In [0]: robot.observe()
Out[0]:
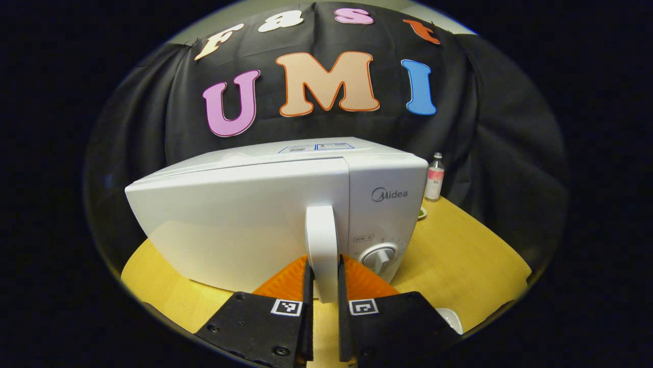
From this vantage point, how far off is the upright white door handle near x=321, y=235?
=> 4.1in
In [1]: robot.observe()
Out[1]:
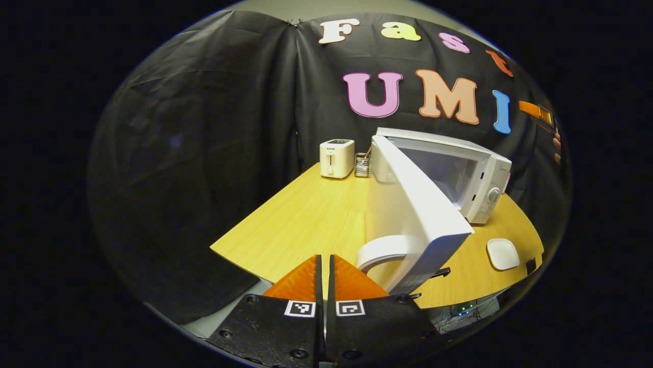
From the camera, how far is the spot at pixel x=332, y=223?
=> 16.6in
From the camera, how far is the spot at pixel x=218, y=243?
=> 13.1in
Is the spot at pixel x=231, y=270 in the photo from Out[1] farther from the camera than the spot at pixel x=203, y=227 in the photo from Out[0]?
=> yes
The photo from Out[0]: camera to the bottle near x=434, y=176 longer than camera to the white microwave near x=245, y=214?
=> yes
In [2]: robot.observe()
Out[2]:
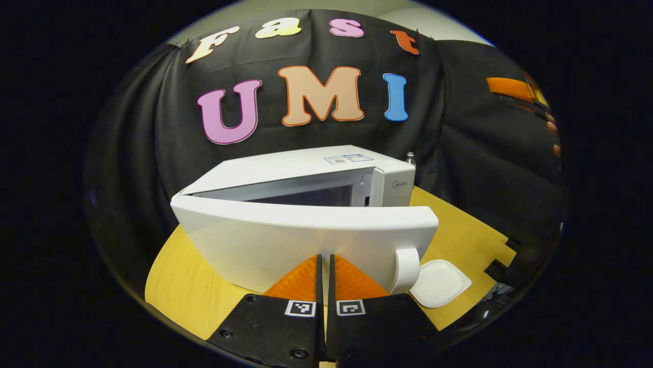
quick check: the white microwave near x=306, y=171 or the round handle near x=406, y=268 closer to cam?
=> the round handle
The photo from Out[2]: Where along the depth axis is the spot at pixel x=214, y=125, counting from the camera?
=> 20.5in
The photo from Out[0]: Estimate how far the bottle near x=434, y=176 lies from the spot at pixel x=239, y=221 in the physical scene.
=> 20.2in
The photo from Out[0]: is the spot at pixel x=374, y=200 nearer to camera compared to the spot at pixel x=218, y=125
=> yes
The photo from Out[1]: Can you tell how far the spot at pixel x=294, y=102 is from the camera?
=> 32.1in
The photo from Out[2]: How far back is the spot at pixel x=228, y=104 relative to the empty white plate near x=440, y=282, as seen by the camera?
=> 11.2in
